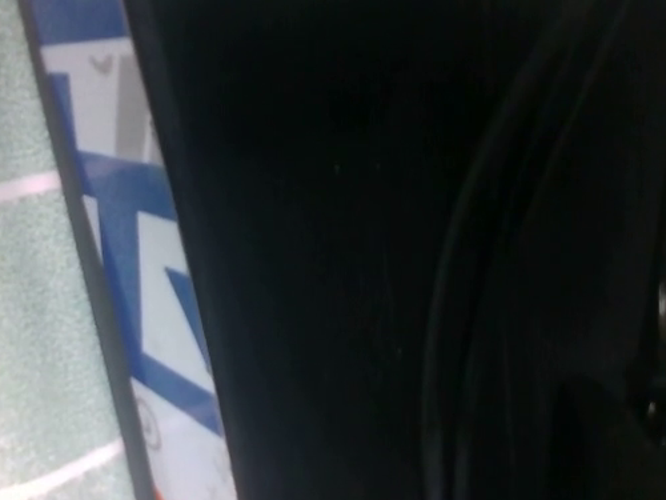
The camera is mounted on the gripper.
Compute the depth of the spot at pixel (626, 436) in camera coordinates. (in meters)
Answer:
Roughly 0.094 m from the viewpoint.
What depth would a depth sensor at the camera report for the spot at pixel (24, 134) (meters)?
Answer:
Maybe 0.121 m.
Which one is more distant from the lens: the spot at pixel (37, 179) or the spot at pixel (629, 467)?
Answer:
It's the spot at pixel (37, 179).
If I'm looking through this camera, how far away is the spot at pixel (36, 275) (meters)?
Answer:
Close to 0.125 m.
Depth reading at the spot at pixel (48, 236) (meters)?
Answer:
The camera is 0.125 m from the spot at pixel (48, 236).
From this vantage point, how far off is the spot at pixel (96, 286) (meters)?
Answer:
Depth: 0.129 m.
